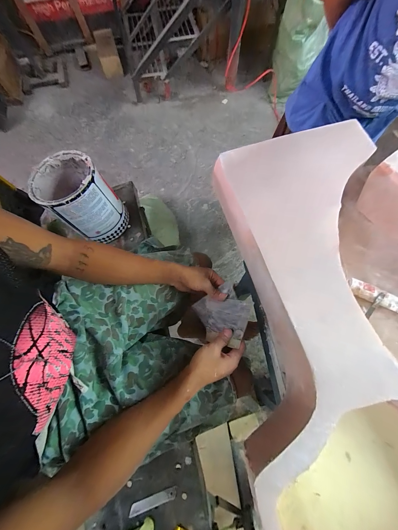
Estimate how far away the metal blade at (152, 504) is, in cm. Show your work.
Opposite edges: (129, 512), (176, 491)
Physical span ~ 10.7 cm
Apparent span = sqrt((176 - 129)**2 + (512 - 491)**2) = 51 px
Focal length ~ 210 px
Distance from the camera = focal length * physical span / apparent span = 210 * 10.7 / 51 = 44.1 cm
